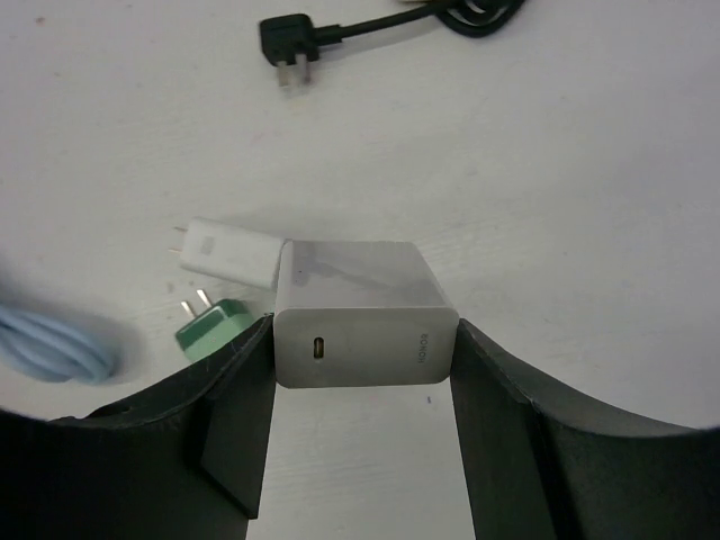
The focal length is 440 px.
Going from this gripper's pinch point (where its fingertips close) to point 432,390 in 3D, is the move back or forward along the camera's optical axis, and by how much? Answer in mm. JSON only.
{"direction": "forward", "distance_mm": 122}

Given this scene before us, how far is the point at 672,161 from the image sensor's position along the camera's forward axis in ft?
0.888

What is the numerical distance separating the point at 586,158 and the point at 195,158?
258 mm

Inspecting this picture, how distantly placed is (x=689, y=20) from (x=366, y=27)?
0.206 meters

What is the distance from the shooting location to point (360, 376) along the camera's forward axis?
0.440 ft

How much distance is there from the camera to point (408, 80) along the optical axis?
0.963ft

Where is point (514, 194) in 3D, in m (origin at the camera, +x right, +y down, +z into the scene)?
(0.092, -0.052, 0.278)

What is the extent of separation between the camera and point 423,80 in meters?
0.292

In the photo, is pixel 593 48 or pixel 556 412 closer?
pixel 556 412

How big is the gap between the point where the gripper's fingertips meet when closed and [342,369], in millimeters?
20

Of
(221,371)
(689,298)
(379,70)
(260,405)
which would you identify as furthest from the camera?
(379,70)

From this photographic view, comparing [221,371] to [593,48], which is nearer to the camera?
[221,371]

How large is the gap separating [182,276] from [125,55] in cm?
17.0

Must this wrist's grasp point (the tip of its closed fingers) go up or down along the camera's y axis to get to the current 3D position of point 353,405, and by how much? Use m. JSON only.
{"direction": "down", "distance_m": 0.062}

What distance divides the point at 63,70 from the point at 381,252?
1.007ft

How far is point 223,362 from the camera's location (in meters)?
0.104

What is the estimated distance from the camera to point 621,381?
260mm

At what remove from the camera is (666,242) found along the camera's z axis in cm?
26.6

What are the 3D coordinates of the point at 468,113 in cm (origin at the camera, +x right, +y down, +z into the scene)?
(6.5, -10.7, 28.7)

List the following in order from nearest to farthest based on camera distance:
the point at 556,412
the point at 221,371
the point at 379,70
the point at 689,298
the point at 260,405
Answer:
1. the point at 556,412
2. the point at 221,371
3. the point at 260,405
4. the point at 689,298
5. the point at 379,70

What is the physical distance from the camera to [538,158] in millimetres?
279

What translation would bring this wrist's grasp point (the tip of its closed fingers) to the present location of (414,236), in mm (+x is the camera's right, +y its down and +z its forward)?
(30, -43, 132)

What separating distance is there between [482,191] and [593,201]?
0.068 metres

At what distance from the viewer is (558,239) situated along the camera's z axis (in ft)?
0.894

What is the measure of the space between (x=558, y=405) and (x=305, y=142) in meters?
0.257

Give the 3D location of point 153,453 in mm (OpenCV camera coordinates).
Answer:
(-31, 26, 64)
